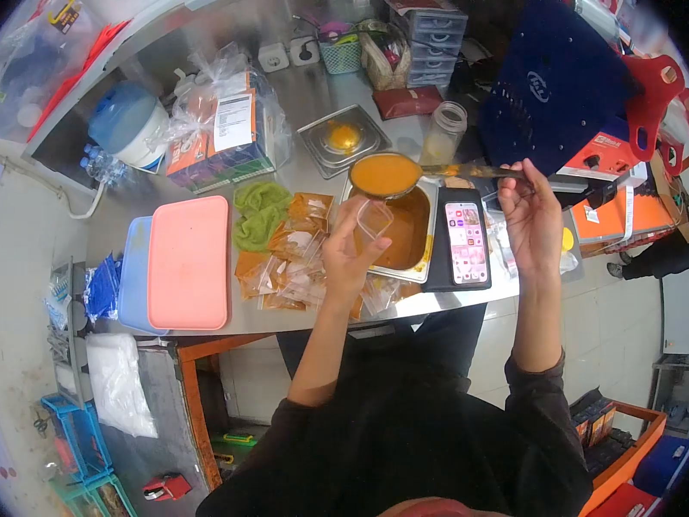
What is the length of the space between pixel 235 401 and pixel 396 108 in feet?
5.076

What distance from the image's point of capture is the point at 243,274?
506 millimetres

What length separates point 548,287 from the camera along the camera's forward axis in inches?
8.59

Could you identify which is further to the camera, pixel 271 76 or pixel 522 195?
pixel 271 76

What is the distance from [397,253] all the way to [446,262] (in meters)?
0.100

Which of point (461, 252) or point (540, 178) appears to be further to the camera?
point (461, 252)

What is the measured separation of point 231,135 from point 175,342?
0.498 meters

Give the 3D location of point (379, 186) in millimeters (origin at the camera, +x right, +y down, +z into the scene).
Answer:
(28, -57, 203)

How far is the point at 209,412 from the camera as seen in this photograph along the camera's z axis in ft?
3.366

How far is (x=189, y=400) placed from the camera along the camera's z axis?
1.689ft

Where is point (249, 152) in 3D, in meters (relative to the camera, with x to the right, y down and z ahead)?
(-0.186, -0.211, 0.471)

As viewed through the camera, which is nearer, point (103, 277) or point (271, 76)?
point (103, 277)

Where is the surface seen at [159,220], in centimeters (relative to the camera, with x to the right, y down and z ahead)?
(-46.0, -9.9, 54.1)

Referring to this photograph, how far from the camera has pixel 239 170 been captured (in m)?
0.527

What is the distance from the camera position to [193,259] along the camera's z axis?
0.526 meters

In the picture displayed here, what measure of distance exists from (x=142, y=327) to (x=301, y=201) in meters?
0.527

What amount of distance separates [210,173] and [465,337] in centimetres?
72.6

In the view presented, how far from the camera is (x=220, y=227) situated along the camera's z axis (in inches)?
21.23

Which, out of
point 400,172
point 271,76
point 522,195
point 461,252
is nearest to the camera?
point 400,172

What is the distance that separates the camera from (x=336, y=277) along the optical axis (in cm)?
32.5

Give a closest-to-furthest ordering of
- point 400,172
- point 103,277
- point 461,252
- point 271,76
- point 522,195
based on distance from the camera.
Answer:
point 400,172 → point 522,195 → point 461,252 → point 103,277 → point 271,76

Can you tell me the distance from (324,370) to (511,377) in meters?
0.302

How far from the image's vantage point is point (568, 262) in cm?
45.1
